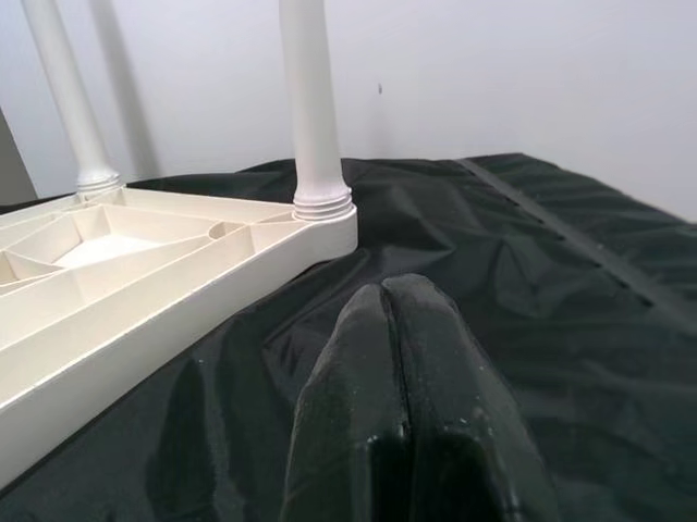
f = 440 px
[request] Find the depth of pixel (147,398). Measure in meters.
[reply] I'd estimate 0.214 meters.
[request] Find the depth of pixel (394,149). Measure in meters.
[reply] I'd estimate 0.638 meters.
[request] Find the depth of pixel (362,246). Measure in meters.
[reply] I'd estimate 0.386 meters.
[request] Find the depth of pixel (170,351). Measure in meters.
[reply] I'd estimate 0.248 meters.
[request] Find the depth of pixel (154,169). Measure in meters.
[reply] I'd estimate 0.664 meters.
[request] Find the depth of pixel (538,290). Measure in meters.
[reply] I'd estimate 0.295 meters.
